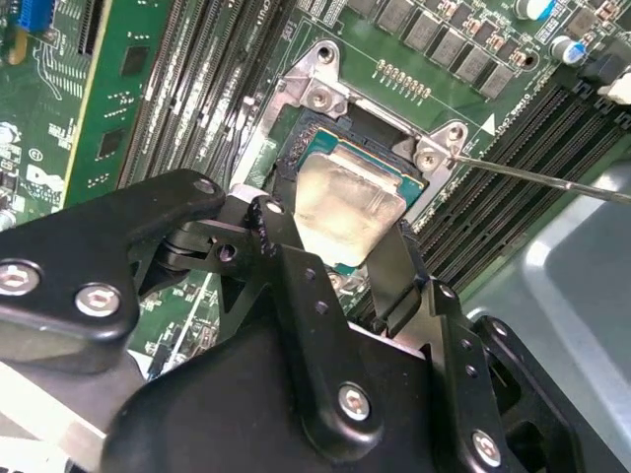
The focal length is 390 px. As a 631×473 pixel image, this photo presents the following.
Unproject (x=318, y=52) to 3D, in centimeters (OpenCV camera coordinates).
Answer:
(0.2, -6.1, 13.1)

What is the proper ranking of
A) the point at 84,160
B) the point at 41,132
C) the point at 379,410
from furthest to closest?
the point at 41,132 > the point at 84,160 > the point at 379,410

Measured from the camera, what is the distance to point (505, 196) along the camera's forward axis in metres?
0.162

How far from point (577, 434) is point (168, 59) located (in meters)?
0.155

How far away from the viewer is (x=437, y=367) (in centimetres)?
8.6

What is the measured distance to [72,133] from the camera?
0.486 ft

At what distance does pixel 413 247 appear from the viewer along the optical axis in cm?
14.0

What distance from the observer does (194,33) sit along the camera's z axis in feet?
0.414

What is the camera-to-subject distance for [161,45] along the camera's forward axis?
12.6cm

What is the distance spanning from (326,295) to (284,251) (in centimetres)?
1.5

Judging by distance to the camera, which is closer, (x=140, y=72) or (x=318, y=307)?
(x=318, y=307)

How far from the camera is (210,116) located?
0.142 m

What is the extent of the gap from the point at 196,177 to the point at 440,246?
4.46 inches

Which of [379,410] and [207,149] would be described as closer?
[379,410]

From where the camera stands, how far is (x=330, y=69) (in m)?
0.132

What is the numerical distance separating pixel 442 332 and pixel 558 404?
31 millimetres

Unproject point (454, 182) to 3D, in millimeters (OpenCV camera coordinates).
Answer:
(56, -21, 157)
